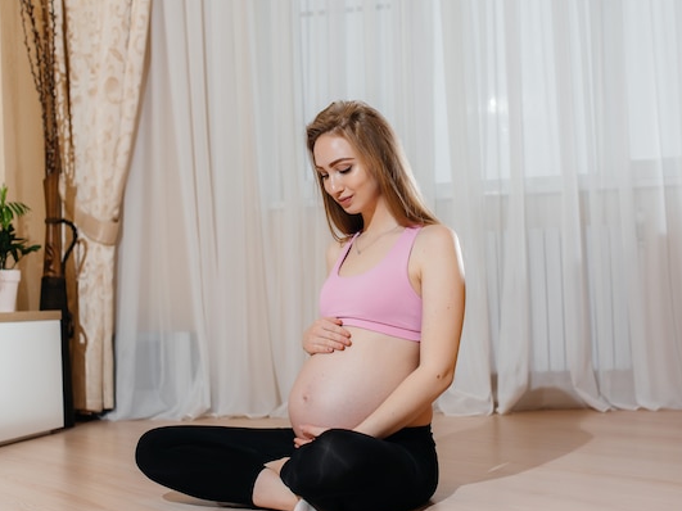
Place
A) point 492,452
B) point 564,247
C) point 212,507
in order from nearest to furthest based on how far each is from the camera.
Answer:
point 212,507
point 492,452
point 564,247

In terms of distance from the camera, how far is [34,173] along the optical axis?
3.30 metres

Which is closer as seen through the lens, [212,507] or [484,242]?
[212,507]

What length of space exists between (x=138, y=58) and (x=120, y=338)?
1066 mm

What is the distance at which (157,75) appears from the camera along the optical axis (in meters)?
3.29

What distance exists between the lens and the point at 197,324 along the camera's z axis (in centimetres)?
318

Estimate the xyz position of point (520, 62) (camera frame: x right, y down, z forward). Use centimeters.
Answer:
(61, -66, 293)

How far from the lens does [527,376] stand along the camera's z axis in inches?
114

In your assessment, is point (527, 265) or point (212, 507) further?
point (527, 265)

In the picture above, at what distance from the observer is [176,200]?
3.27 meters

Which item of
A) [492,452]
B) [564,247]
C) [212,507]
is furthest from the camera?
[564,247]

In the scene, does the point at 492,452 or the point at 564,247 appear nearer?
the point at 492,452

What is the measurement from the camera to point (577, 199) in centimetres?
287

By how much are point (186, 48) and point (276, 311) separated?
1055 millimetres

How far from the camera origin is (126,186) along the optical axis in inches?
130

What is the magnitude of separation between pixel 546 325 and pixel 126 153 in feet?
5.48

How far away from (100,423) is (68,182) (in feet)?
3.10

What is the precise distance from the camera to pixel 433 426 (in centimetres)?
268

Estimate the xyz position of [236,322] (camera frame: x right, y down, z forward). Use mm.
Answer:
(-383, 249, 3155)

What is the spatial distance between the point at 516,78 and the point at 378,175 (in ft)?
4.69

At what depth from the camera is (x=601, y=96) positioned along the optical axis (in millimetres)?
2883

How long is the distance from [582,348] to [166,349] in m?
1.52

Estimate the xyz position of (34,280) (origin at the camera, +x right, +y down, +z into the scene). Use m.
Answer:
(-1.17, 0.10, 3.25)
